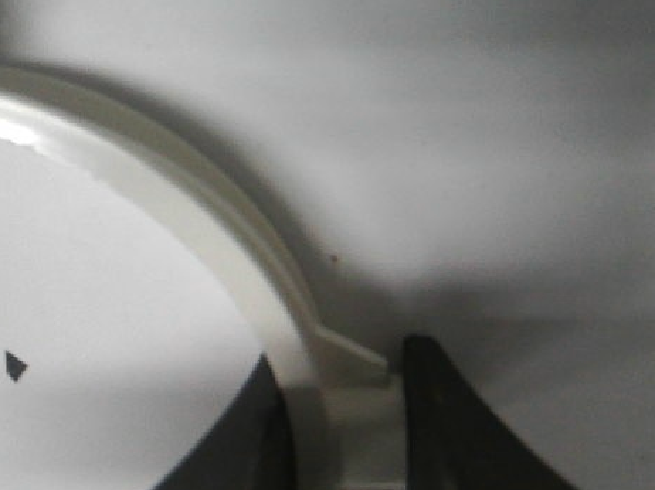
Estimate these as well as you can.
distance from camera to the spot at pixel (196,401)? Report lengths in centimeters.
About 12.9 cm

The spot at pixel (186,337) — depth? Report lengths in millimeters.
About 126 mm

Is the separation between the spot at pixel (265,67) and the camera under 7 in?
Yes

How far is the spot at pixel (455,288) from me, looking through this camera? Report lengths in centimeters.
About 12.2 cm

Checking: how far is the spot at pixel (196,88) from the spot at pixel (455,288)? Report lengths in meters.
About 0.056 m

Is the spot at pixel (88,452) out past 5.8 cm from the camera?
Yes

